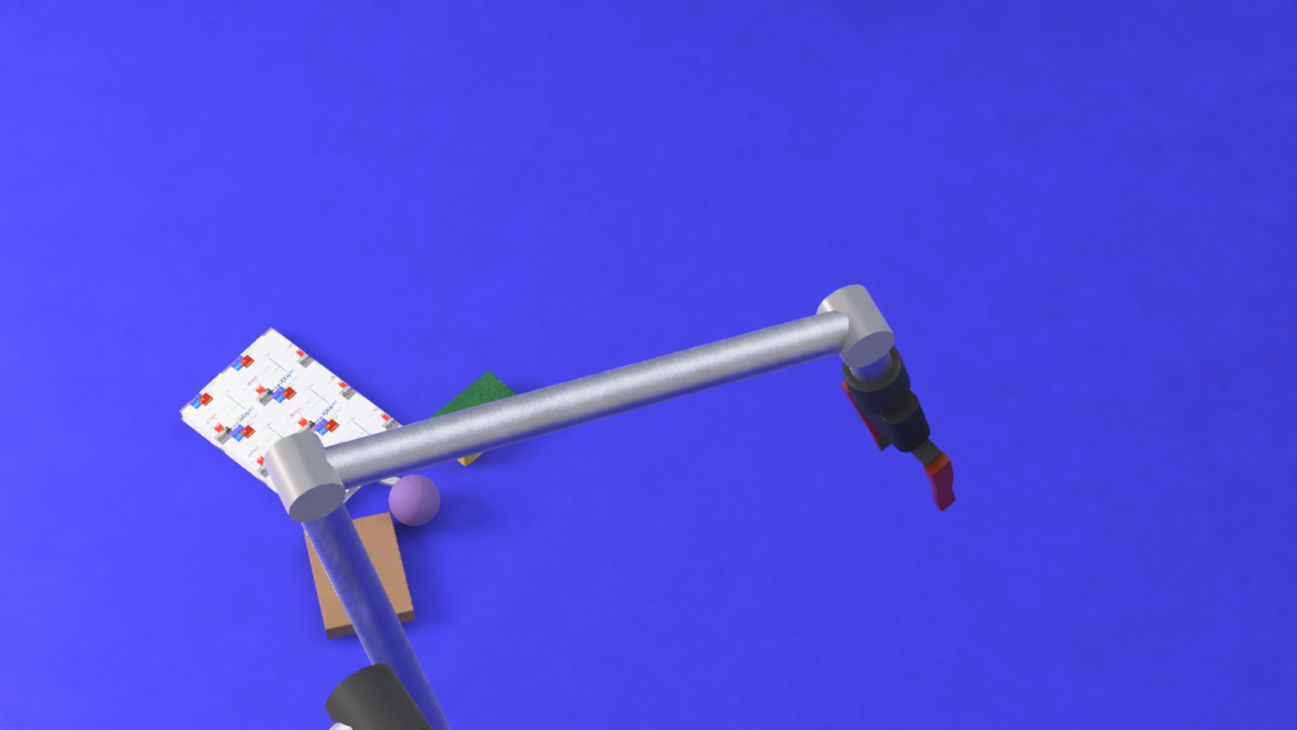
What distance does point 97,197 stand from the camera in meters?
4.066

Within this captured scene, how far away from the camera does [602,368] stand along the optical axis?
12.876 ft

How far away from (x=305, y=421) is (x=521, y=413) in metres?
0.914

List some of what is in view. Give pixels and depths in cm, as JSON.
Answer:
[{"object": "ball", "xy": [414, 500], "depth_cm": 377.2}]

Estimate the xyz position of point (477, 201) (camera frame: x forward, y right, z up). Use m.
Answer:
(4.054, -0.201, 0.192)

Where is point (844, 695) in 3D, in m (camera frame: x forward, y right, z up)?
(3.694, 0.210, -0.354)

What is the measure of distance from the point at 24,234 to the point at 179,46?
12.62 inches

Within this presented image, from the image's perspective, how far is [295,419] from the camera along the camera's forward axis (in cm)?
387.4

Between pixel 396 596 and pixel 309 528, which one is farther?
pixel 396 596

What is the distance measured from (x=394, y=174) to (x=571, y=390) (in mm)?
1102

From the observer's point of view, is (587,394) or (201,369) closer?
(587,394)

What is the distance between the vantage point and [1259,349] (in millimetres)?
3924

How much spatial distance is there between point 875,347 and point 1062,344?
0.804m

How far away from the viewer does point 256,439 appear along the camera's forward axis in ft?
12.665

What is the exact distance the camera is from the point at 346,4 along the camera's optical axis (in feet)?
13.839

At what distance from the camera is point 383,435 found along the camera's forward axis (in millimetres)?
2949

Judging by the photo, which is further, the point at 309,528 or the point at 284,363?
the point at 284,363

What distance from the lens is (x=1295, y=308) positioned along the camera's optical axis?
3954 millimetres
